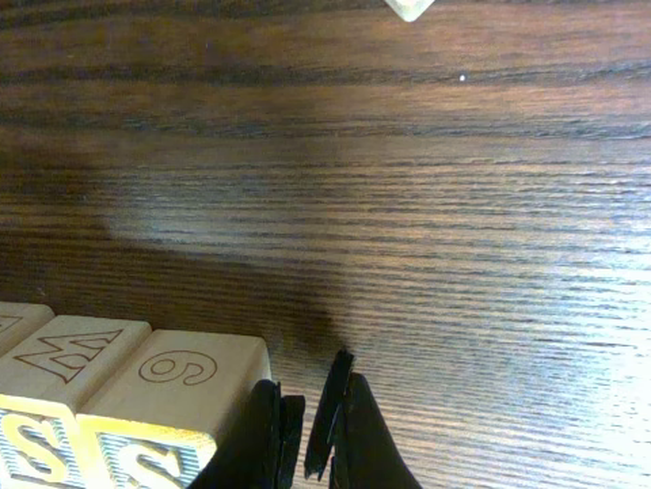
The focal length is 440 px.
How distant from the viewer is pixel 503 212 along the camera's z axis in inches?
3.26

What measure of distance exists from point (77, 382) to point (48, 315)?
0.119 feet

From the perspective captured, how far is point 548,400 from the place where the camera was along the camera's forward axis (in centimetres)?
9.6

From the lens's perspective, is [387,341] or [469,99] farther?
[387,341]

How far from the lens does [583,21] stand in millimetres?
70

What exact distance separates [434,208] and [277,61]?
0.130 feet

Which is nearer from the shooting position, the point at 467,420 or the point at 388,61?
the point at 388,61

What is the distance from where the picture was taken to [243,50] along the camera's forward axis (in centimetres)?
8.0

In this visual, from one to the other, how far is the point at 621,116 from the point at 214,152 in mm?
71

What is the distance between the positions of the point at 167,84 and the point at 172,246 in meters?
0.035

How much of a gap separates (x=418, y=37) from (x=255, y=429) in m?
0.068

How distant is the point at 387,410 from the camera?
0.105 meters

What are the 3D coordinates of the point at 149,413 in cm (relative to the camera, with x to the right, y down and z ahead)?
(-3.3, 3.2, 8.0)

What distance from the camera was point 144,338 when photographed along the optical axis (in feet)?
0.344

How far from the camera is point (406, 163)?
82mm

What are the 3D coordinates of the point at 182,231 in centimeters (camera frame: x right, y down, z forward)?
(-3.2, -0.3, 9.6)

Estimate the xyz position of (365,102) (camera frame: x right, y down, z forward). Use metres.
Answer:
(0.007, -0.025, 0.080)

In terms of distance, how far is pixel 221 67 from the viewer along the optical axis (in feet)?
0.267

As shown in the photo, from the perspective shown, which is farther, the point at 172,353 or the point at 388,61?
the point at 172,353

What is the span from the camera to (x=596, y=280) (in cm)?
8.5
